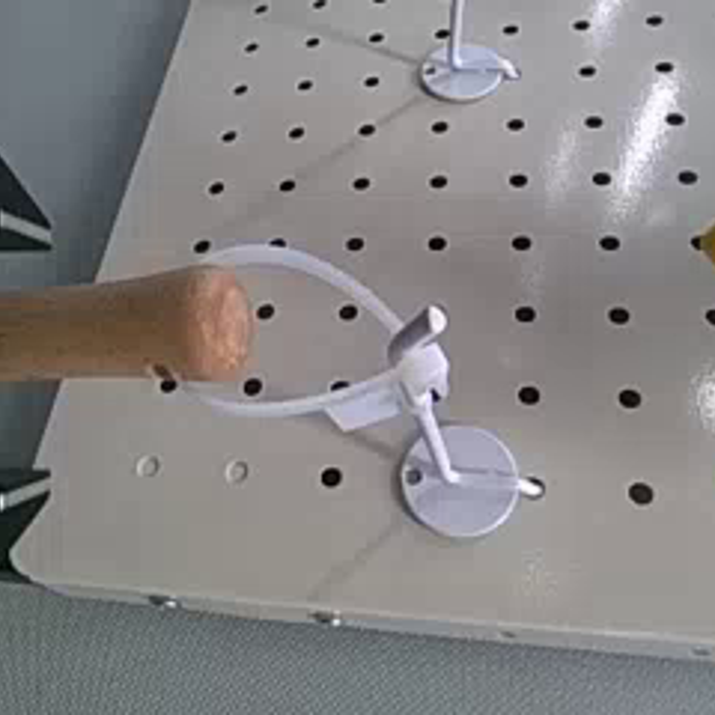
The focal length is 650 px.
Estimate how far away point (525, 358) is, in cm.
20.2
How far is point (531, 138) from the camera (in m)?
0.244
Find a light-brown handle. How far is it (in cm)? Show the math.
Position in the image: (162, 323)
Endpoints: (27, 294), (29, 380)
Span in the image = √((29 - 27)² + (380 - 294)²) = 86 px
Real span ≈ 1.5 cm
Distance = focal length × real span / span in the image = 650 × 1.5 / 86 = 11.3 cm
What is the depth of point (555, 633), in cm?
16.9
